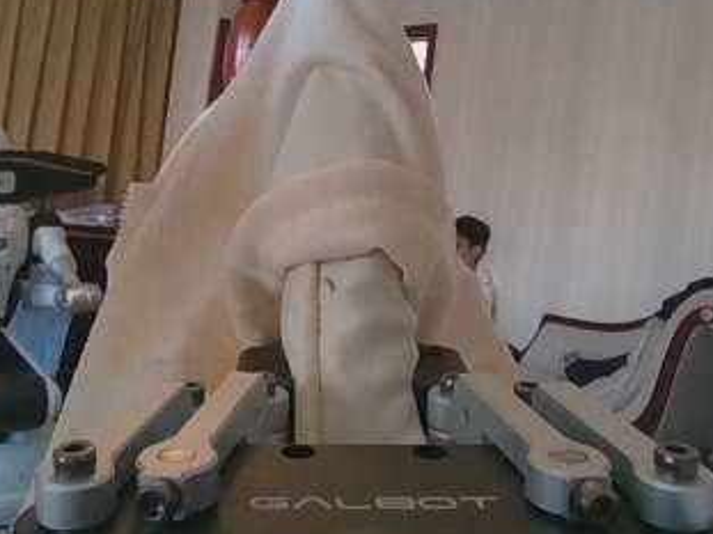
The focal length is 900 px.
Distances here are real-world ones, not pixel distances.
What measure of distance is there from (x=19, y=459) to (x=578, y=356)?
237.0 centimetres

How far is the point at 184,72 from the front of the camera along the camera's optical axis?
568.6 centimetres

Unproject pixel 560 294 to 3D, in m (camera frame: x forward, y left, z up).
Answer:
(4.353, -0.957, -0.120)

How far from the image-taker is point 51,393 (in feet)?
8.38

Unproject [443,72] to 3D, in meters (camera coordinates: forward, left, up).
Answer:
(4.935, -0.480, 1.084)

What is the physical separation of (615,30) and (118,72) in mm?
3044

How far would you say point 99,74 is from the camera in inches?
214.23

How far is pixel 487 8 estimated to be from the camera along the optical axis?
477.1 cm

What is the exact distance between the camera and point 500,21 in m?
4.70

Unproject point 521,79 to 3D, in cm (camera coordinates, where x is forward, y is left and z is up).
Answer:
(458.5, -84.3, 96.8)

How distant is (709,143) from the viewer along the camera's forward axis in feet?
12.62

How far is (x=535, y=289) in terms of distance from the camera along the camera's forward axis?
4.45m

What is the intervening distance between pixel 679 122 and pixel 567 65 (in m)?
0.67

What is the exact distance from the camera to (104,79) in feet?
17.95

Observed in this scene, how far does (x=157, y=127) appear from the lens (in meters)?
5.79
